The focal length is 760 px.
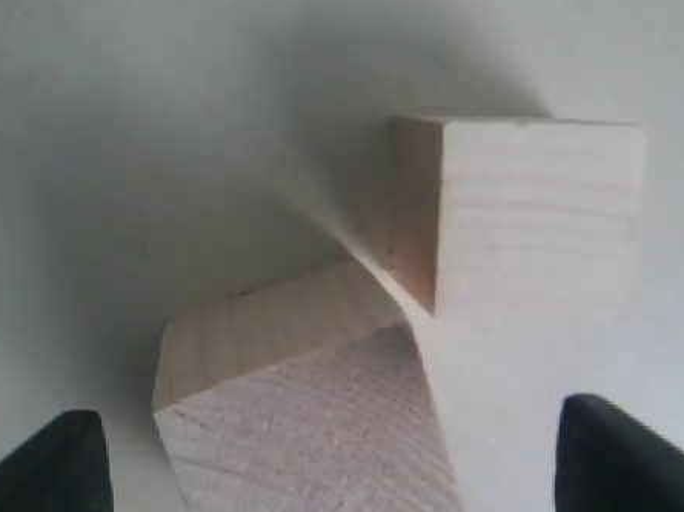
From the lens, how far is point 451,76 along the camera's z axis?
179 millimetres

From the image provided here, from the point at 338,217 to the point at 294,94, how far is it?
0.031 m

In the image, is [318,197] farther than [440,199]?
Yes

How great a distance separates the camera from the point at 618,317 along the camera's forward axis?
0.650 ft

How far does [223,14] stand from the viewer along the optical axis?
0.168 metres

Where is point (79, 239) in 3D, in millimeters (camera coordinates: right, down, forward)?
(-60, -4, 172)

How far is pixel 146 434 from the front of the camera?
0.184 m

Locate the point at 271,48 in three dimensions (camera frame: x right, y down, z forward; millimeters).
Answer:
(-16, -47, 171)

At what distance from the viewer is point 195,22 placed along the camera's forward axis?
6.57 inches

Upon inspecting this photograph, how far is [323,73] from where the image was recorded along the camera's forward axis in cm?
17.4

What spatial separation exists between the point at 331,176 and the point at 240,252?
0.028 metres

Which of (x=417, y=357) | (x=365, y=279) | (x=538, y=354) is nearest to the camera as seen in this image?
(x=417, y=357)

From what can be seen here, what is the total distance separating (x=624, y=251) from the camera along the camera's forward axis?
0.148 meters

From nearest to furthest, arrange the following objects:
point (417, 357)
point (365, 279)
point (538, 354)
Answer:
point (417, 357)
point (365, 279)
point (538, 354)

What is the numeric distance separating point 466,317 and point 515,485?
0.078 m

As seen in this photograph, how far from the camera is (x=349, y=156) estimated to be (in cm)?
17.8

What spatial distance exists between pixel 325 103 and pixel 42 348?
0.087 m

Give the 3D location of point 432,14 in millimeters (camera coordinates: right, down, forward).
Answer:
(21, -56, 175)

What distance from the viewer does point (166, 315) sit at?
0.179 m

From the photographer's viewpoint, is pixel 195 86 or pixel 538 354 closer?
pixel 195 86

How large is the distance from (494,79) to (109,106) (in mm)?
89

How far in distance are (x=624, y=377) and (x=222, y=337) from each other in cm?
11.0
